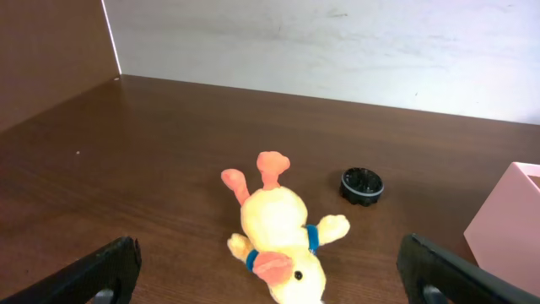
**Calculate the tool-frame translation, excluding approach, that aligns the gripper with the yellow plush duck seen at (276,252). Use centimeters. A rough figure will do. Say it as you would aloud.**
right by zero centimetres, then down by eleven centimetres

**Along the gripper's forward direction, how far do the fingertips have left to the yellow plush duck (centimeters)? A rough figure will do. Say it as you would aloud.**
ten centimetres

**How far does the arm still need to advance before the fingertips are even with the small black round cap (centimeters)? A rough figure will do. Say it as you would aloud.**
twenty-three centimetres

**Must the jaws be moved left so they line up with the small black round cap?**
no

